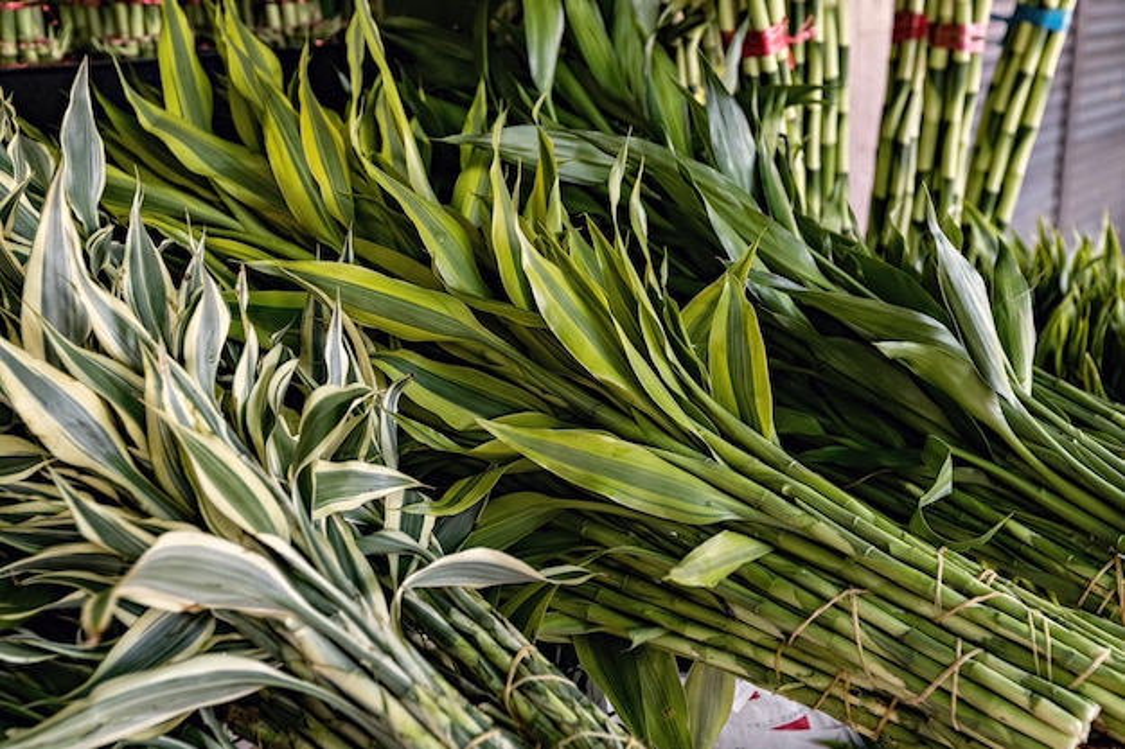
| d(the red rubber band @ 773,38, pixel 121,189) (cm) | 62.7 |
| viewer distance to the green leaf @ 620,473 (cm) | 95.7 |
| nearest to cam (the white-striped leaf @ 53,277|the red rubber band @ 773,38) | white-striped leaf |
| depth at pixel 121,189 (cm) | 110.7 |
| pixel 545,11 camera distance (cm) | 125.6 |
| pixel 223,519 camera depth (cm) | 82.8 |
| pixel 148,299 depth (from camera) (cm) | 91.5 |
